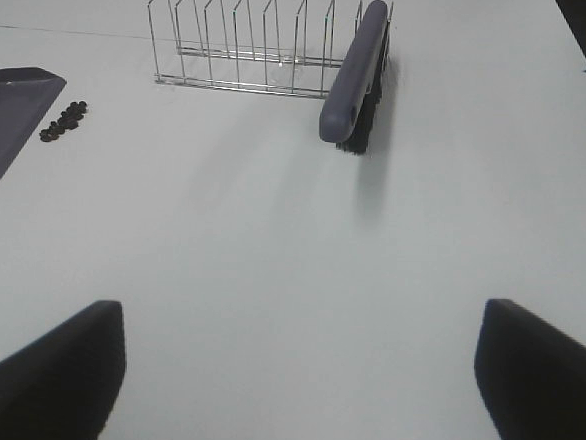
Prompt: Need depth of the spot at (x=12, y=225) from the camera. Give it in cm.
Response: ~48.8 cm

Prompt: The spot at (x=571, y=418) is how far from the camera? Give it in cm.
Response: ~8.7 cm

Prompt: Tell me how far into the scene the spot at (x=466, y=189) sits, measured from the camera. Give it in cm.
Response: ~52.3 cm

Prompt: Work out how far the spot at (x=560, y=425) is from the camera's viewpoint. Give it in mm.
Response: ~90 mm

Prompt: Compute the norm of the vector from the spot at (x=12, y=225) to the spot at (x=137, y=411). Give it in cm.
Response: ~23.8 cm

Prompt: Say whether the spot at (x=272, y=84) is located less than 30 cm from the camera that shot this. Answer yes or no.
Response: No

